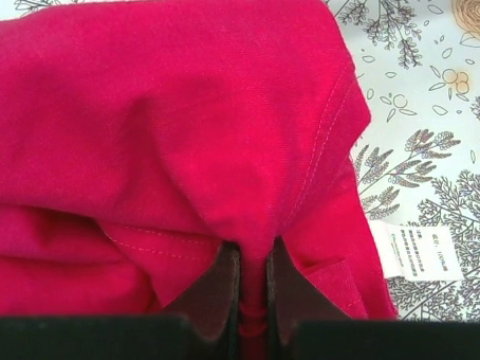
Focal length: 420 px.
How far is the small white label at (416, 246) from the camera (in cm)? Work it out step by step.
True size ≈ 2.8 cm
Opposite edges: (416, 227), (416, 281)
Apparent size = 281 − 227 = 54 px
Depth = focal length × true size / apparent size = 420 × 2.8 / 54 = 21.8 cm
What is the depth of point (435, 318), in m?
0.21
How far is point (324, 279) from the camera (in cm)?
14.1
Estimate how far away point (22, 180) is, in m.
0.13
